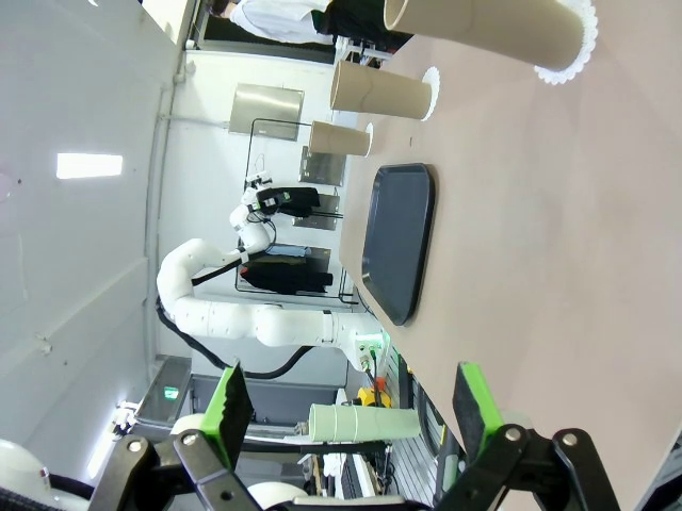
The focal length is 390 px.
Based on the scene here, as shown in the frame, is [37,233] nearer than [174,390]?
Yes

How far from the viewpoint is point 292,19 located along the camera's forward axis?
2.14 metres

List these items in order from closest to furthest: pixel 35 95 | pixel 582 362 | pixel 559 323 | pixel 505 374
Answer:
pixel 582 362, pixel 559 323, pixel 505 374, pixel 35 95

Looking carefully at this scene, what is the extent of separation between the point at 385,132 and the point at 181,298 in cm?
78.0

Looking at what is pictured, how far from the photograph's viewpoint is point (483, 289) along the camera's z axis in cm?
39.8

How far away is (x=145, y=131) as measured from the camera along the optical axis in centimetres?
365.0

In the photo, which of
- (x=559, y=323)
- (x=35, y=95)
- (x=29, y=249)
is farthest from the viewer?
(x=29, y=249)

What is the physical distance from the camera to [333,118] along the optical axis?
174.25 inches

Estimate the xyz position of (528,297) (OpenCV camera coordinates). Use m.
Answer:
(0.162, 0.029, 0.319)

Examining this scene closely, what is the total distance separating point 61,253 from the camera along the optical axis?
2.27 metres

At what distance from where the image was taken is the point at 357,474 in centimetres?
107.2

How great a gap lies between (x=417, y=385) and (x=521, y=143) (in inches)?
27.14

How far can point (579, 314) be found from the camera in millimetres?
253

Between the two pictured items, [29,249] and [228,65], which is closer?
[29,249]

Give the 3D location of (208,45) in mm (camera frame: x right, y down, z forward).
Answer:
(-1806, -2871, 4262)

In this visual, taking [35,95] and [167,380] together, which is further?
[167,380]

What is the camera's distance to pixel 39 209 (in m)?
1.93

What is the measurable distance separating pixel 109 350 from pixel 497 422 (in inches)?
156.49

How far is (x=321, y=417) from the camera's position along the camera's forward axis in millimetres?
790

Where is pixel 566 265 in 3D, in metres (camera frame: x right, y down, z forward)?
(0.175, 0.000, 0.274)

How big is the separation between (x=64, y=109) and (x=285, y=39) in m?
1.71

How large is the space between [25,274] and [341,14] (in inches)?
101.25

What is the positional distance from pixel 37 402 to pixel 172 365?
2.64 m
